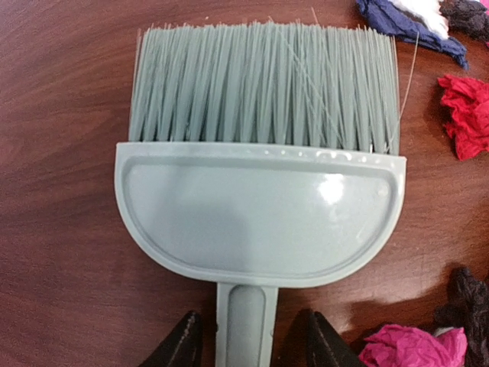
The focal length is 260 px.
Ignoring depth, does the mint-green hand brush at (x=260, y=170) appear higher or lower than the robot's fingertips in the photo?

higher

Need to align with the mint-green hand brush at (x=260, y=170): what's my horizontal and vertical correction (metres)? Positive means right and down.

0.002, -0.055

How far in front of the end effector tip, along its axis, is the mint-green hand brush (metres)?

0.024

